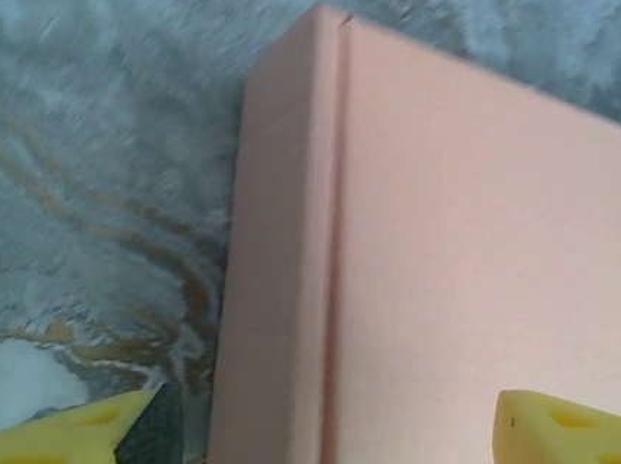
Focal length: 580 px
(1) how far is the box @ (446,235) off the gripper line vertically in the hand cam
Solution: up by 1.0 centimetres
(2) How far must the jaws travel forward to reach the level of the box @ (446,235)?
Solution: approx. 4.7 centimetres
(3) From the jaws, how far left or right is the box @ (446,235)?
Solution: right by 2.6 centimetres
